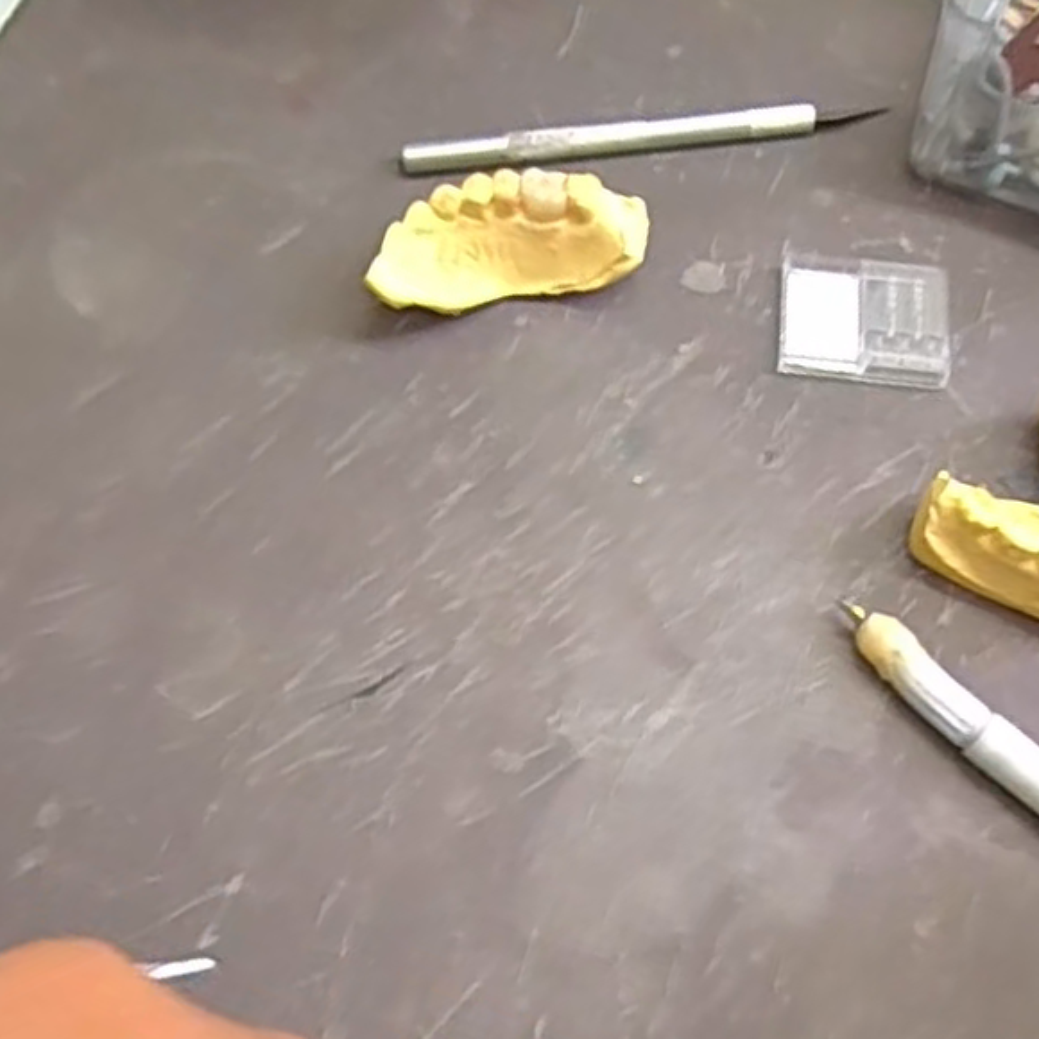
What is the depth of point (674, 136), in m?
0.33
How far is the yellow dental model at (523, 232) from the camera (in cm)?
30.2
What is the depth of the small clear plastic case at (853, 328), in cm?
31.3
